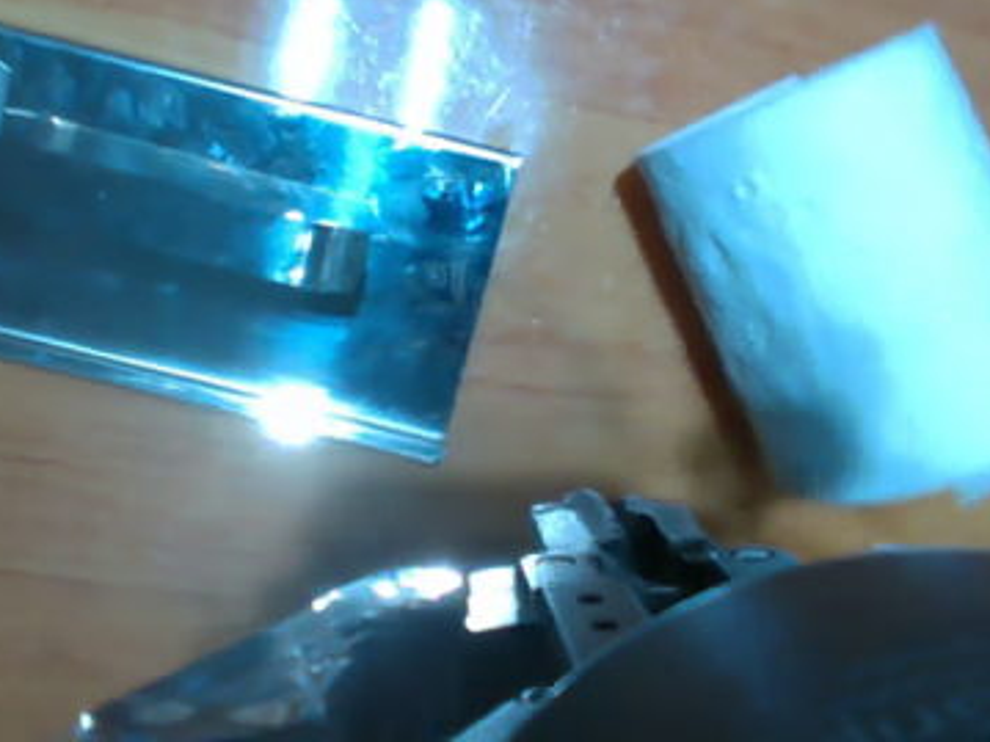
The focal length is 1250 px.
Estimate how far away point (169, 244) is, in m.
0.32
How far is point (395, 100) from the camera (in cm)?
40.6
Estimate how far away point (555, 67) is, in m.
0.41
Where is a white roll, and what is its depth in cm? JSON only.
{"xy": [834, 194], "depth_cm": 32.2}
